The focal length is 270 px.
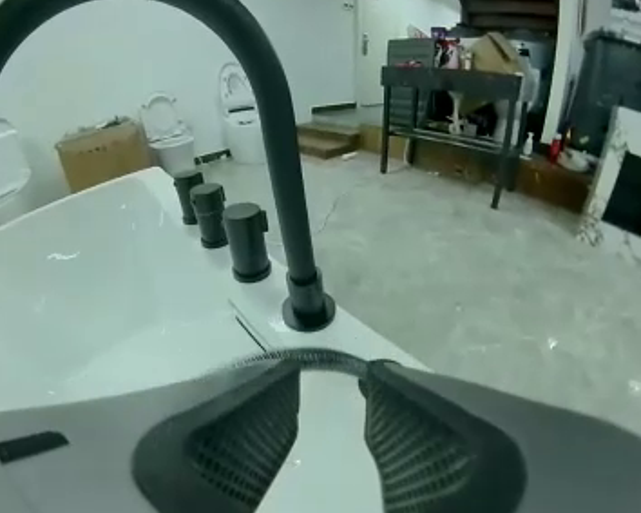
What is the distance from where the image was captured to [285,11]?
238.0 cm

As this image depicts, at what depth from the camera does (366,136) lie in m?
2.627

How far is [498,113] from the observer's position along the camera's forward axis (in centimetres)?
178.9

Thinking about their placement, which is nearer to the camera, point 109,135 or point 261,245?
point 261,245

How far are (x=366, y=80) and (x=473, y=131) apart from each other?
2444mm

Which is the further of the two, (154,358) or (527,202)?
(527,202)

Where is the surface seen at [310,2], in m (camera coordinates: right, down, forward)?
(-0.148, -3.011, 2.492)

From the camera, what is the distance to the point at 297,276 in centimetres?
23.3

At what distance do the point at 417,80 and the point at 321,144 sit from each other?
1.269m

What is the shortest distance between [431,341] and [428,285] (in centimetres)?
28.2

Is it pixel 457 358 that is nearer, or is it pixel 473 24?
pixel 457 358

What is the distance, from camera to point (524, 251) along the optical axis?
3.952ft

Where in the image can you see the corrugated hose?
[299, 359]

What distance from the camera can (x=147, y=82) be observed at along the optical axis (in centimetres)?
193.1

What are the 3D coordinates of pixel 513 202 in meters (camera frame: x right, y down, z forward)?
(1.361, -0.367, 1.652)

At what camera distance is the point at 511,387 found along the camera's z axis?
0.691 meters

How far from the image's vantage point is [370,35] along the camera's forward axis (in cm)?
325.5

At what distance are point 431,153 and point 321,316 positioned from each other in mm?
2328
